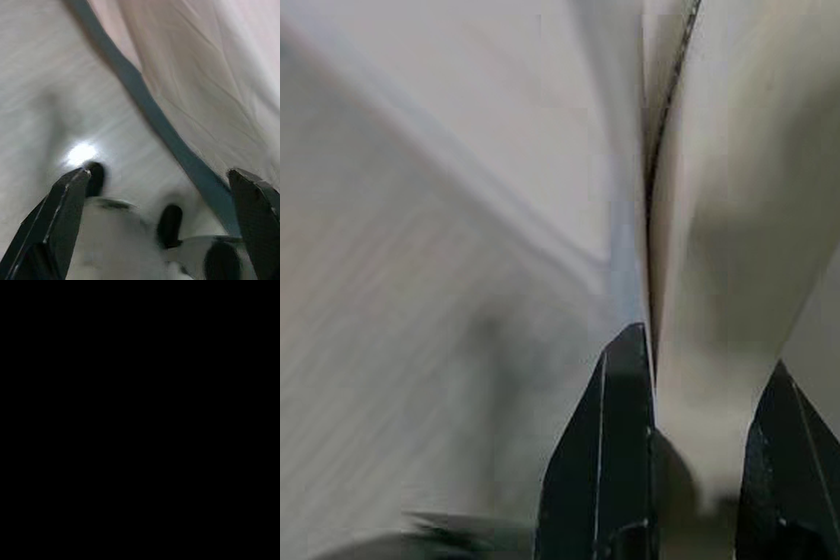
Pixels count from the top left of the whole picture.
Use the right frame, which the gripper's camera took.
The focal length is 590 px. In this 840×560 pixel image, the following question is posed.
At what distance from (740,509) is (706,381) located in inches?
0.71

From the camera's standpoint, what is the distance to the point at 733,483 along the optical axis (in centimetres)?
7.1

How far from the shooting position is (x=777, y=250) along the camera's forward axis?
0.060 metres

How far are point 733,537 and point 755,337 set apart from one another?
0.028 m

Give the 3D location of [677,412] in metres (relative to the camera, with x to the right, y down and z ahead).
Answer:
(0.014, 0.016, 0.070)

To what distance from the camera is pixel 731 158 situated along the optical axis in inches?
2.31

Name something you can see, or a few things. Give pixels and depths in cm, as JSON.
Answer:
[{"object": "box", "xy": [751, 213], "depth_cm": 5.9}]

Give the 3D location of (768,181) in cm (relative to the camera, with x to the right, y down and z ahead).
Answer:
(2.1, -1.0, 5.8)

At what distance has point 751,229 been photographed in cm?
6.0

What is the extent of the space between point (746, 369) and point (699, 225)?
1.9 cm

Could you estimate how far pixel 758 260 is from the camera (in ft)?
0.199

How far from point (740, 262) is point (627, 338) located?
0.083 ft

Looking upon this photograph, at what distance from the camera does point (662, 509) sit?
7.3cm

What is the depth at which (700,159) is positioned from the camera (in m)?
0.061

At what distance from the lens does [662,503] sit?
0.238 ft
